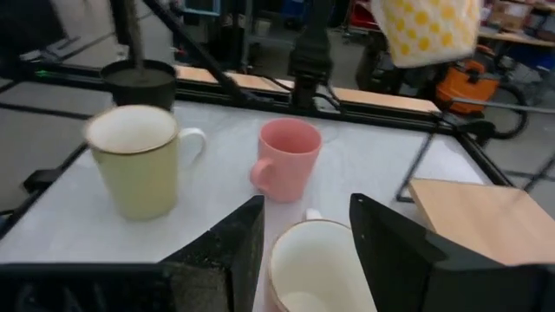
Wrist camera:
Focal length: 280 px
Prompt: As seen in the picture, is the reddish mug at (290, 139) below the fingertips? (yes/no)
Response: no

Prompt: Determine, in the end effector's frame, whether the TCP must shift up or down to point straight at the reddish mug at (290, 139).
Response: down

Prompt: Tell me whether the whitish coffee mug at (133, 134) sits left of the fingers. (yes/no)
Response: yes

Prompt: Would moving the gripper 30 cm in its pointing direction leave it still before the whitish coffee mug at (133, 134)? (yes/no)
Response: no

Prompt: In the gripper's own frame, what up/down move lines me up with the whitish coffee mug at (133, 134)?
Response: down by 2.7 cm

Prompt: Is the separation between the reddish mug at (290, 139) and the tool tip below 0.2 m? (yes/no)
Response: no

